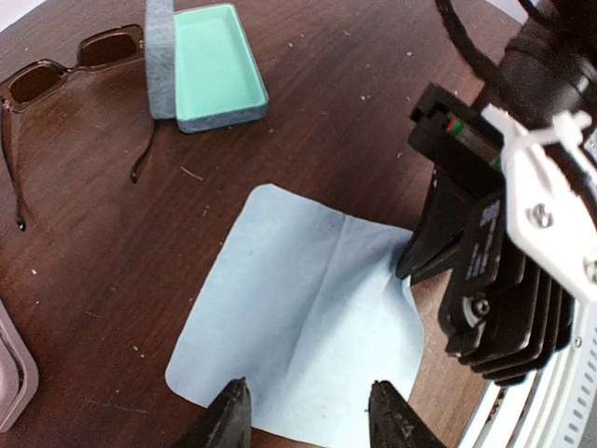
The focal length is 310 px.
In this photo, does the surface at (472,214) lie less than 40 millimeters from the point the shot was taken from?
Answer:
No
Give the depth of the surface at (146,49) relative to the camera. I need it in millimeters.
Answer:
132 millimeters, roughly.
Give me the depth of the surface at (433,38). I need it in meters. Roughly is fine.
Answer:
Depth: 0.30 meters.
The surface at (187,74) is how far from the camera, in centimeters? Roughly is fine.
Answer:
It's 23 centimeters away.
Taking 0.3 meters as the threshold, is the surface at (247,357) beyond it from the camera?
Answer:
No
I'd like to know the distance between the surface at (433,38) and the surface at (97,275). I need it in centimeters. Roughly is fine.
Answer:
They're about 40 centimeters apart.
